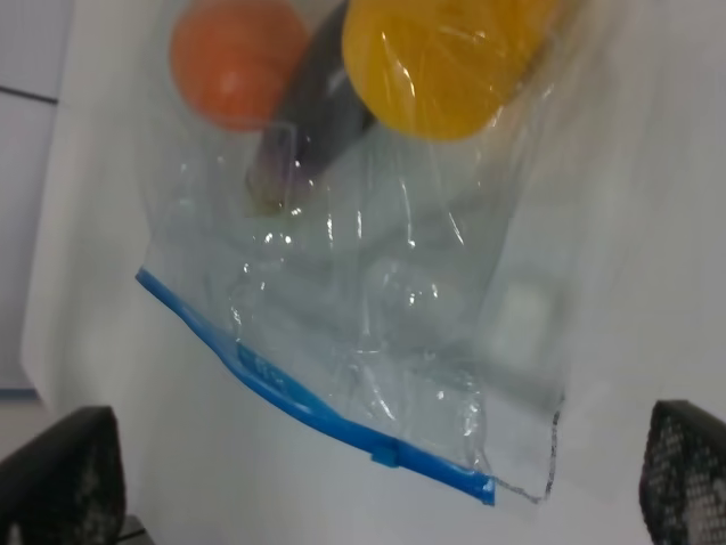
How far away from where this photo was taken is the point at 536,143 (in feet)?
0.872

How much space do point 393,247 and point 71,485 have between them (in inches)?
9.24

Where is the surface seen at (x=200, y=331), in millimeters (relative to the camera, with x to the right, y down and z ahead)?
(-109, 39, 465)

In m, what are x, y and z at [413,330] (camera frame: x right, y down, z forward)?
(0.022, 0.026, 0.311)

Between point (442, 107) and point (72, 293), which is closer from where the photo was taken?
point (442, 107)

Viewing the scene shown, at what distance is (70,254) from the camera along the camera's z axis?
749mm

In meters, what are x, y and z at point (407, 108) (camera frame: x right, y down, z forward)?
(0.016, -0.059, 0.249)

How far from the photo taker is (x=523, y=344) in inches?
10.32

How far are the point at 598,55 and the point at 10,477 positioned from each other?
0.228 meters

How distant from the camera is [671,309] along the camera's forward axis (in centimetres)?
21.8

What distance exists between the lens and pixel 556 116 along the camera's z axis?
260mm

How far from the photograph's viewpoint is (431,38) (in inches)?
9.32

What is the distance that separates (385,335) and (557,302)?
0.316ft

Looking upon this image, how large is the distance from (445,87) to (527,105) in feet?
0.145

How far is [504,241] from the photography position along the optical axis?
27.4 cm

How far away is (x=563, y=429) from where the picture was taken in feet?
0.803

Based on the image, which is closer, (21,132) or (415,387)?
(415,387)

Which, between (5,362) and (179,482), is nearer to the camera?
(179,482)

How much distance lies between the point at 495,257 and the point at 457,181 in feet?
0.132

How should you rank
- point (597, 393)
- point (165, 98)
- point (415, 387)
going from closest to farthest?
point (597, 393) → point (415, 387) → point (165, 98)

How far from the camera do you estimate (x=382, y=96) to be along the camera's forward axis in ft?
0.818

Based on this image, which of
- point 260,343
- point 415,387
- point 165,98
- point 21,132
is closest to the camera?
point 415,387
